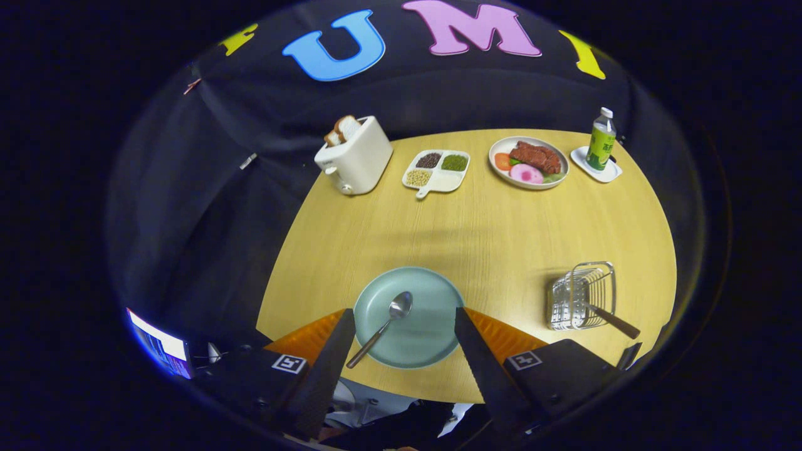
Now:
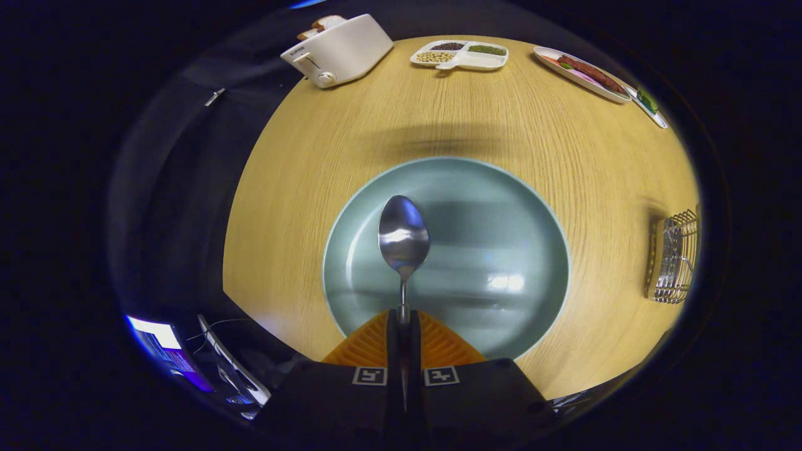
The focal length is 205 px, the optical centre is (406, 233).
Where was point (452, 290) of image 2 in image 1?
[417, 325]
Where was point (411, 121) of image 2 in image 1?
[401, 235]
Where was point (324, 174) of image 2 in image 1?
[350, 263]
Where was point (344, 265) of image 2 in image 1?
[363, 314]
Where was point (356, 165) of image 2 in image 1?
[370, 260]
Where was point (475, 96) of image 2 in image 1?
[438, 216]
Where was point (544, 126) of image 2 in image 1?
[476, 233]
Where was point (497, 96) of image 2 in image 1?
[451, 214]
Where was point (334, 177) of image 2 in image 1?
[357, 266]
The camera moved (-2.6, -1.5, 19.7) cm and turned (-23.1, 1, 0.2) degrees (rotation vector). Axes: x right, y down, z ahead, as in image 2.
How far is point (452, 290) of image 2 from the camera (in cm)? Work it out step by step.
Same point in image 1: (417, 325)
Lens distortion: too large to triangulate
Depth ≈ 17.0 cm
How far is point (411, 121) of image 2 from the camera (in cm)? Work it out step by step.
Same point in image 1: (401, 235)
Lens distortion: too large to triangulate
Depth ≈ 21.5 cm
